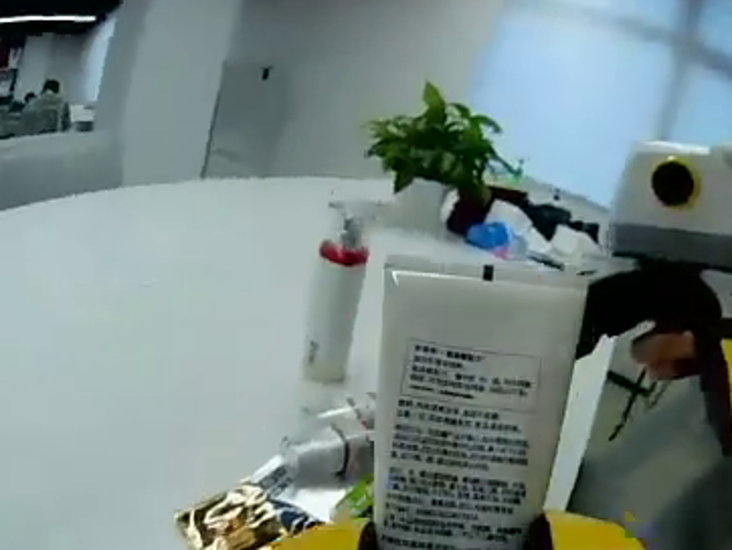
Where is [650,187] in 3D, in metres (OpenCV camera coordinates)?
(0.139, -0.050, 0.178)

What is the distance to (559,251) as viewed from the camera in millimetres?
1230

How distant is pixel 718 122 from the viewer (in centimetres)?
158.0

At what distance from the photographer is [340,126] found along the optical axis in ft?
9.276

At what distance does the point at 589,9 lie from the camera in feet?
6.050

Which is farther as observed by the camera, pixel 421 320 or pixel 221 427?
pixel 221 427

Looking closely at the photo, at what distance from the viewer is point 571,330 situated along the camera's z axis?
3.55 inches

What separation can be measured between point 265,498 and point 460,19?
8.955 ft

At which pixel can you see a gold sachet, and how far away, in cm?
(233, 528), 22.4 cm

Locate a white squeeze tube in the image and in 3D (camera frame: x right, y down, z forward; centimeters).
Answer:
[453,449], at (2.0, 4.1, 9.4)

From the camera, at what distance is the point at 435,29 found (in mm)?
2361

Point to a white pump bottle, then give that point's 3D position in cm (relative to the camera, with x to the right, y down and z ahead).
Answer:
[336, 304], at (-2.6, 2.6, 37.9)

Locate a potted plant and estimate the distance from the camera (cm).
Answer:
(439, 150), 101.8 cm

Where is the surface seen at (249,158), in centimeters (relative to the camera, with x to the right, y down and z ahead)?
(-96.5, -95.9, 332.8)

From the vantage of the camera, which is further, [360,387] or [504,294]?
[360,387]

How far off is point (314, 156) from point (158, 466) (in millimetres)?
2901

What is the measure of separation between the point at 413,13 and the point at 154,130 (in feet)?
5.915

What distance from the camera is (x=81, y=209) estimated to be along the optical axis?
2.585 feet

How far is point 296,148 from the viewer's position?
306.1cm

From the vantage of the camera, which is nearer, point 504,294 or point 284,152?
point 504,294

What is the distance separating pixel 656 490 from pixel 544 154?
2.223m
